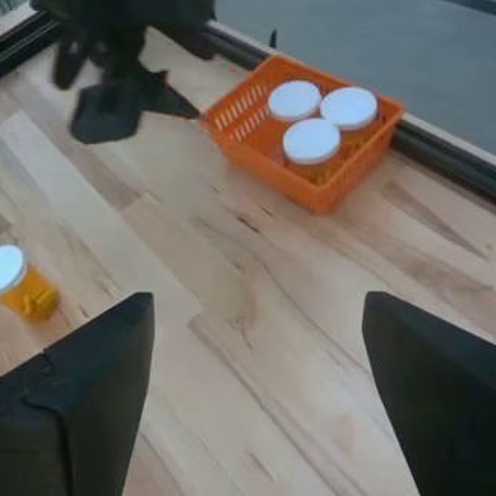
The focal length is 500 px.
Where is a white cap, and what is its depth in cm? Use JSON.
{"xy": [310, 141], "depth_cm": 39.5}
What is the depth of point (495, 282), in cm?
35.7
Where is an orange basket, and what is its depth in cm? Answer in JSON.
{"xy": [238, 123], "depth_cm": 48.9}
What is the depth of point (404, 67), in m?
1.73
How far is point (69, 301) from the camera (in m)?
0.45
